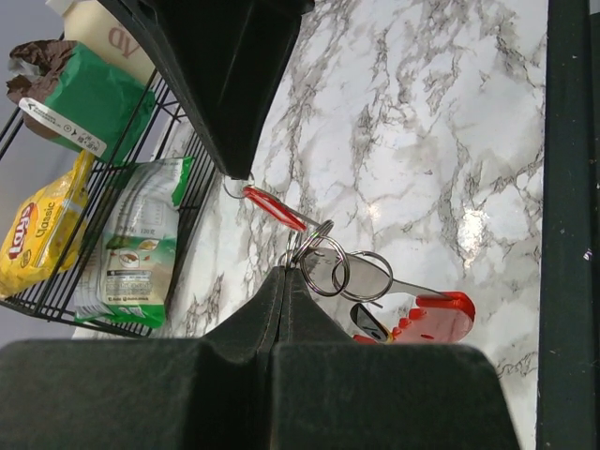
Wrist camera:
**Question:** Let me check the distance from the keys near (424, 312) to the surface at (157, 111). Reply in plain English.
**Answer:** Estimated: 49.4 cm.

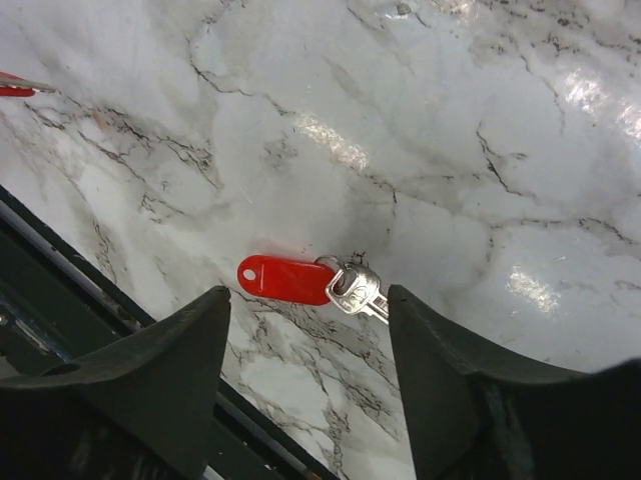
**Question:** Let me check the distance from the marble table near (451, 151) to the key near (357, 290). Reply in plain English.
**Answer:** Estimated: 7.1 cm.

